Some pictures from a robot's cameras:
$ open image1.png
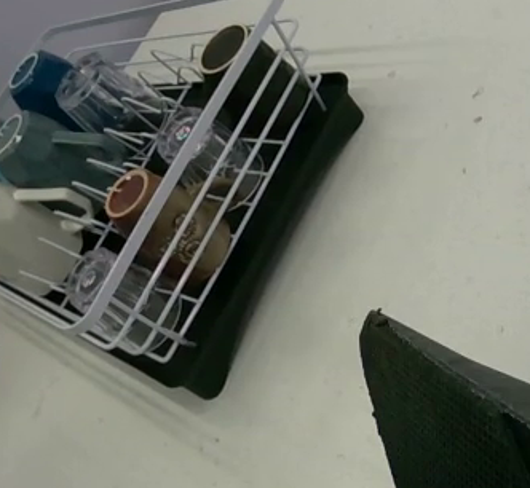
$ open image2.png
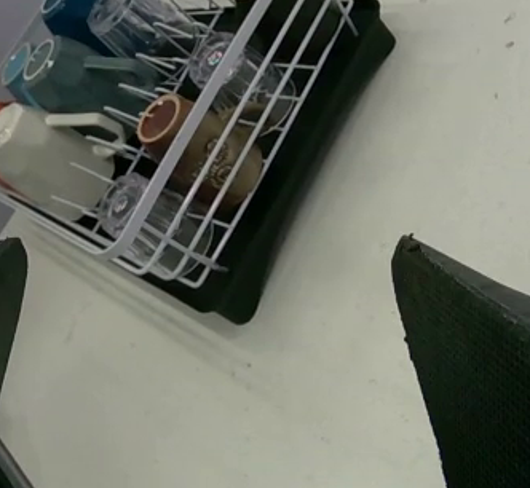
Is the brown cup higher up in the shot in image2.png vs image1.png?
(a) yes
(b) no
(a) yes
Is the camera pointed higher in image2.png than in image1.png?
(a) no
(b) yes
(a) no
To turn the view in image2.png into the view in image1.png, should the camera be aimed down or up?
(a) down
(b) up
(b) up
